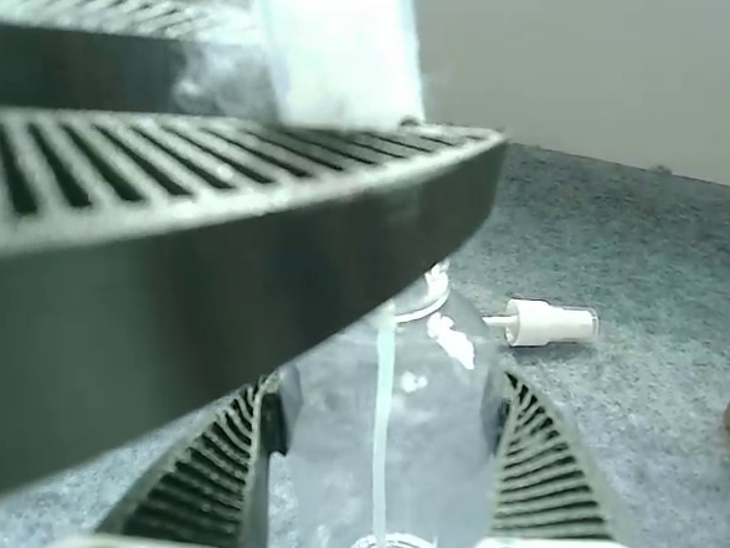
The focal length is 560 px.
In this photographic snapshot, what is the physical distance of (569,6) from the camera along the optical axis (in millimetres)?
380

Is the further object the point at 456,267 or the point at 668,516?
the point at 456,267

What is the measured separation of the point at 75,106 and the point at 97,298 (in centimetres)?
4.7

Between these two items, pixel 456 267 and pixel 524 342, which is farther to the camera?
pixel 456 267

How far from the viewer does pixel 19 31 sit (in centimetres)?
6.5

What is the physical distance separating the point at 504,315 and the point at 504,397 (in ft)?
0.66

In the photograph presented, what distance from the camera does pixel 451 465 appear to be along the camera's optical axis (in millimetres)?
101

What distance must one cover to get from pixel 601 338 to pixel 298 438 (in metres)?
0.22

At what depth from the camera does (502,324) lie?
0.920 feet

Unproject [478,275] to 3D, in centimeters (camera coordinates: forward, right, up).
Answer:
(32.3, 6.6, -0.1)

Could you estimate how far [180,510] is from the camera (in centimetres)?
8.0

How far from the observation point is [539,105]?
0.43 m

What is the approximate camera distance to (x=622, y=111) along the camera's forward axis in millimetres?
403

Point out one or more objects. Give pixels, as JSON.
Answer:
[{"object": "clear bottle", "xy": [389, 395]}]

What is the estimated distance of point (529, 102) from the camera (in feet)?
1.41

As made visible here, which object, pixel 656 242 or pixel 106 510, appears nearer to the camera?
pixel 106 510

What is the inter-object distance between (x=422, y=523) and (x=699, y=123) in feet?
1.27

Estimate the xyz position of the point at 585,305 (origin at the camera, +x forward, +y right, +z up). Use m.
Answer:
(0.302, 0.120, -0.017)
